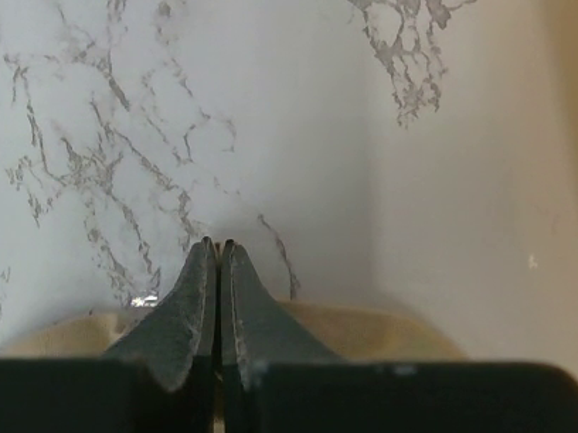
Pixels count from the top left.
- Let me check the distance from the surface at (108, 58) to the surface at (71, 333).
A: 81 millimetres B: 45 millimetres
- A
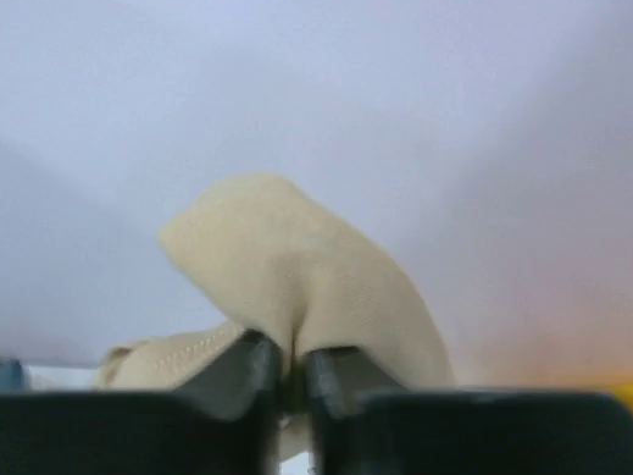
- Let me check the distance from the surface at (31, 161) to the surface at (15, 296).
A: 297 millimetres B: 506 millimetres
- A
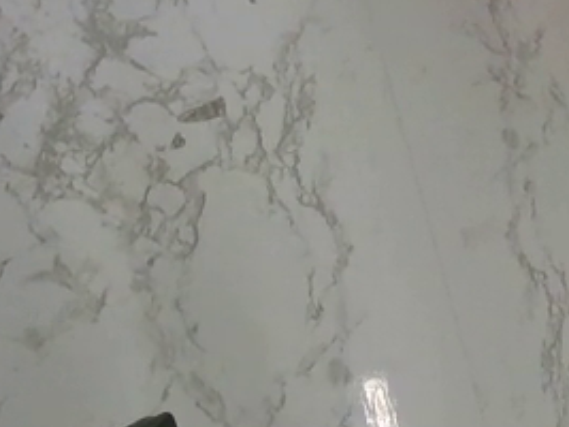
- Let me check the distance from the surface at (401, 156) to the surface at (305, 229).
A: 40 millimetres B: 151 millimetres C: 21 millimetres D: 78 millimetres
- D
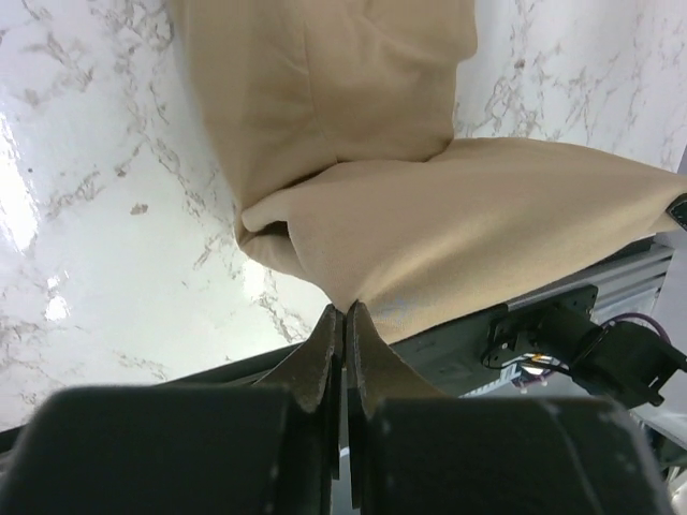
- Let me check the distance from the surface at (421, 145) to the surface at (10, 234).
A: 278 millimetres B: 516 millimetres
- A
